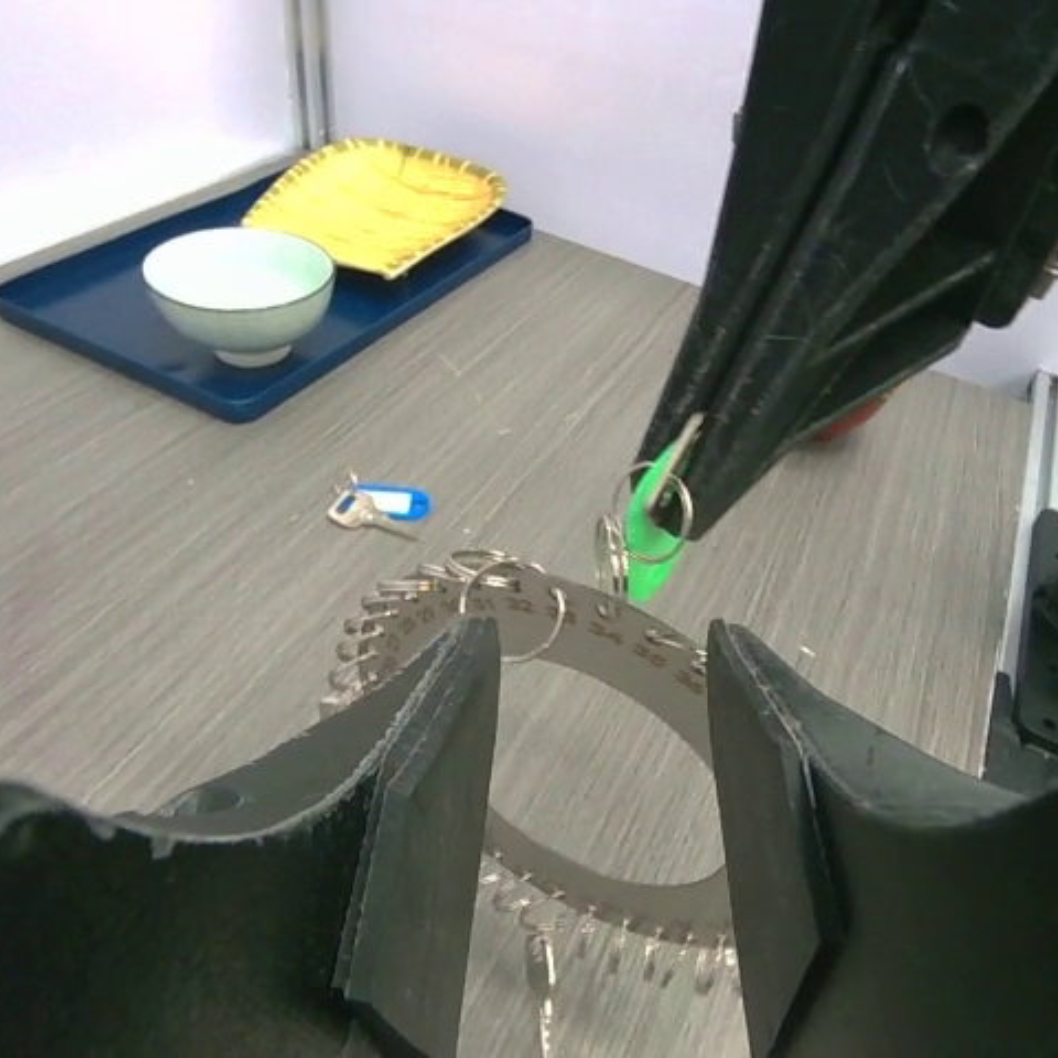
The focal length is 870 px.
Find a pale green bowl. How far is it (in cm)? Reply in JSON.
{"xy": [278, 276], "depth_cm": 56.0}
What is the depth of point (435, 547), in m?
0.46
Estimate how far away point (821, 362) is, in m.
0.16
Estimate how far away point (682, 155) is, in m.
0.72
